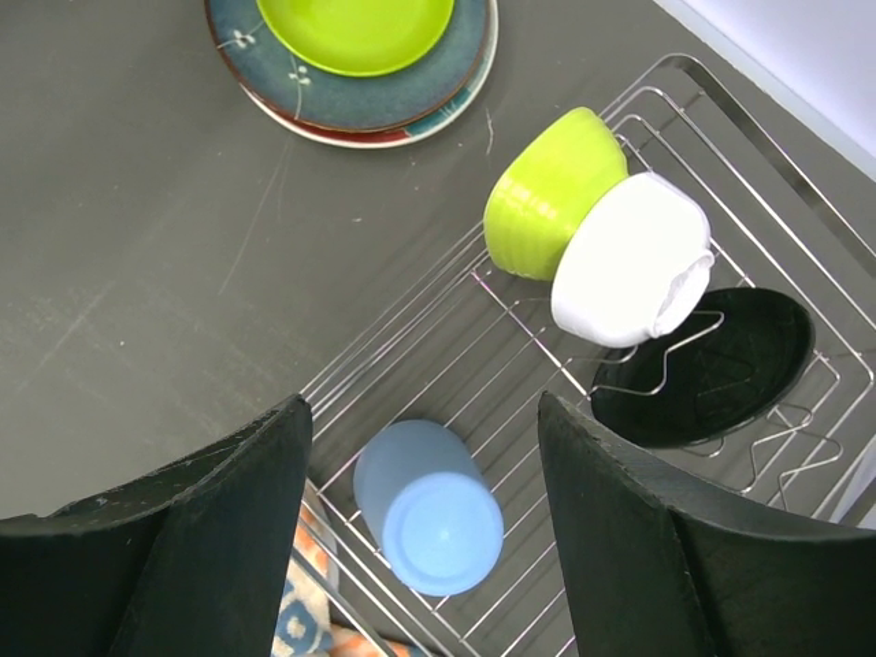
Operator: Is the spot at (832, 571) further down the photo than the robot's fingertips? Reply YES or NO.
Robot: YES.
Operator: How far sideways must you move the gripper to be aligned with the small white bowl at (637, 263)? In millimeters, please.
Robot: Right: 113 millimeters.
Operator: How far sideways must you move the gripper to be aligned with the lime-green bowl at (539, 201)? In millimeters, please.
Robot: Right: 61 millimeters.
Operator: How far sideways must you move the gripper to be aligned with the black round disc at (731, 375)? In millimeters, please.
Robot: Right: 199 millimeters.
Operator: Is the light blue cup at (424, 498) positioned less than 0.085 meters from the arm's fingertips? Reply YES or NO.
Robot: NO.
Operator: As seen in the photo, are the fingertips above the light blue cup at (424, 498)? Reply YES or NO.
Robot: YES.
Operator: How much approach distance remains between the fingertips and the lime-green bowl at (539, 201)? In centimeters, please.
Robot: 17 centimeters.
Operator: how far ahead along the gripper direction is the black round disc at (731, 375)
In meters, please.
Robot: 0.12 meters.
